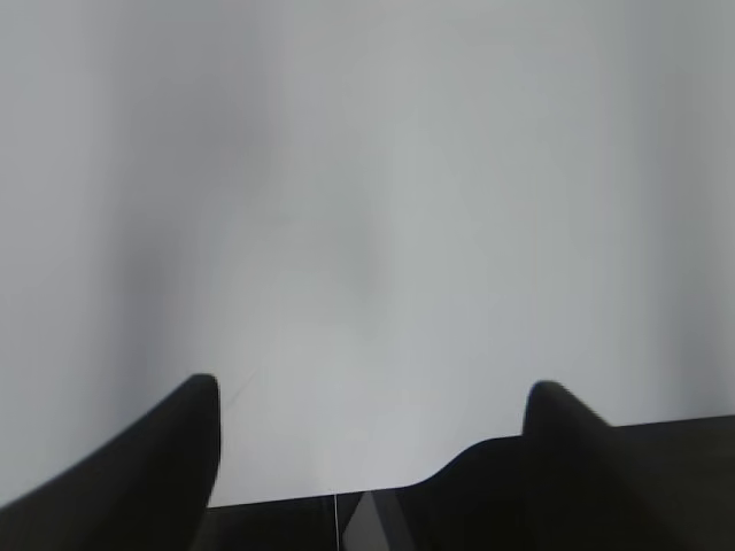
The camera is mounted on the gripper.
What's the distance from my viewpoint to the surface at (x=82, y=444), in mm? ~344 mm.
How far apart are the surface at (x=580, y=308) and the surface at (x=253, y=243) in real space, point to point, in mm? ~211 mm.
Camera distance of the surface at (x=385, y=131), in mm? ~372 mm.
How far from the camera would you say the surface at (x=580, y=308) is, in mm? ~354 mm.
